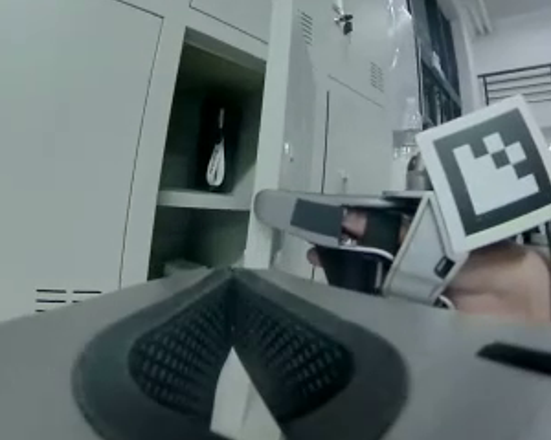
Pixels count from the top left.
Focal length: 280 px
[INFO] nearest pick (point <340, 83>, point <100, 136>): Point <100, 136>
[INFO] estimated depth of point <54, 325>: 63 mm
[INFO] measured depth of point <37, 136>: 193 mm
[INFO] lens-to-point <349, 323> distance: 81 mm
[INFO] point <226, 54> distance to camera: 333 mm
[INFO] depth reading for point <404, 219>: 162 mm
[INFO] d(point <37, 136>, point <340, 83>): 508 mm
